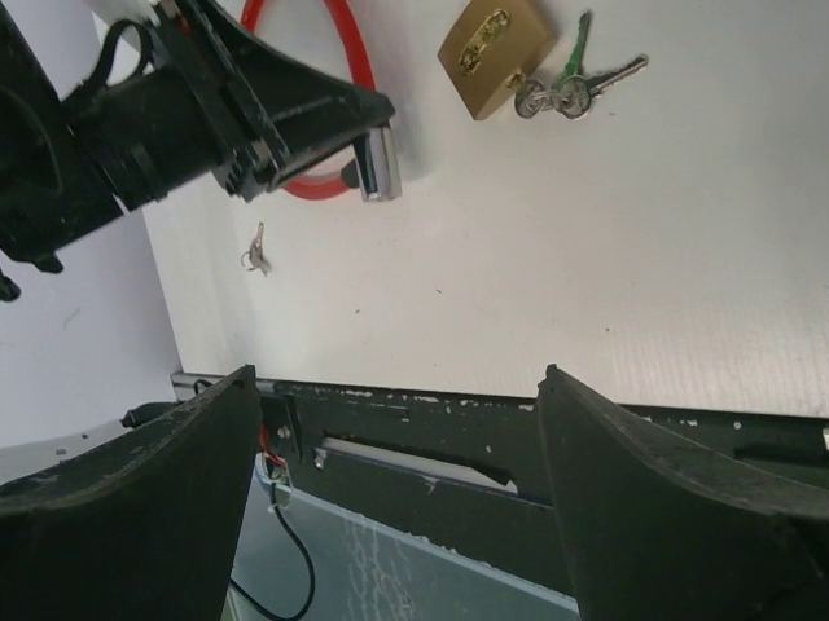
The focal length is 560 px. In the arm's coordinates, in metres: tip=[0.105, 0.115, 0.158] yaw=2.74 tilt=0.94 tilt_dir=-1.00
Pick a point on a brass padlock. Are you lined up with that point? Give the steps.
Brass padlock: at (499, 44)
Going straight down, the gripper lands at: (670, 253)
Error right in the image ≈ -0.097 m
Error up in the image ≈ 0.085 m
Image right, in the arm's axes = (cos(yaw), sin(yaw)) = (cos(2.74), sin(2.74)) = (-0.920, 0.391)
Image up, in the arm's axes = (-sin(yaw), cos(yaw)) = (-0.391, -0.920)
Move = error right * image right + error up * image up = -0.097 * (-0.920, 0.391) + 0.085 * (-0.391, -0.920) = (0.056, -0.116) m
Goal = tip + move = (0.105, 0.115) + (0.056, -0.116) = (0.161, -0.001) m
Length of the move = sqrt(0.056^2 + (-0.116)^2) = 0.129 m
Lined up (within 0.02 m)? 0.129 >= 0.02, so no
